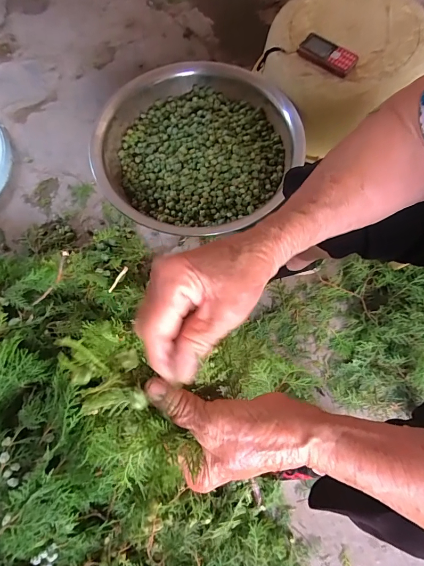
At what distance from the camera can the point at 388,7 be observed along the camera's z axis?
74.3cm

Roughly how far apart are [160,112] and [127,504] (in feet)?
2.729

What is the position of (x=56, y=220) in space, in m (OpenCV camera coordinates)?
(-0.399, -0.159, 0.892)

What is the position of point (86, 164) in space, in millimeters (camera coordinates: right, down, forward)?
(-340, -320, 941)

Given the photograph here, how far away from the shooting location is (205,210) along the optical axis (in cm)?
77.1

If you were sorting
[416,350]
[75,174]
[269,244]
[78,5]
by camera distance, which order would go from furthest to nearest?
[78,5] → [75,174] → [416,350] → [269,244]

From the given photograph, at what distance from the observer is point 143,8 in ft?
3.430

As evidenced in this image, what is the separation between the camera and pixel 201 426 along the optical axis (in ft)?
0.763

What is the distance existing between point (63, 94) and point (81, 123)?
0.441 ft

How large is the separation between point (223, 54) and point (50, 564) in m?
1.147

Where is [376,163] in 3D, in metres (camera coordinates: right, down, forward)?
(0.132, -0.096, 0.279)

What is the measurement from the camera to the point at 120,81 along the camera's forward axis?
39.79 inches

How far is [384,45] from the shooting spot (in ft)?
2.369

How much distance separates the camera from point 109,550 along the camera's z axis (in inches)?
20.98

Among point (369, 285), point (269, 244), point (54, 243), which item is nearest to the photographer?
point (269, 244)

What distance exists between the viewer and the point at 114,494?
550mm

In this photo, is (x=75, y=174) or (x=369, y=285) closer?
(x=369, y=285)

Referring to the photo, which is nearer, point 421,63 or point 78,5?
point 421,63

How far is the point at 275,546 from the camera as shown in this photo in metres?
0.623

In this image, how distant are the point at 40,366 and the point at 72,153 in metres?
0.611

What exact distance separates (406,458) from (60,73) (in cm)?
123.5

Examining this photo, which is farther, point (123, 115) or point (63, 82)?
point (63, 82)

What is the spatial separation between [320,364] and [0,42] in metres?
1.337
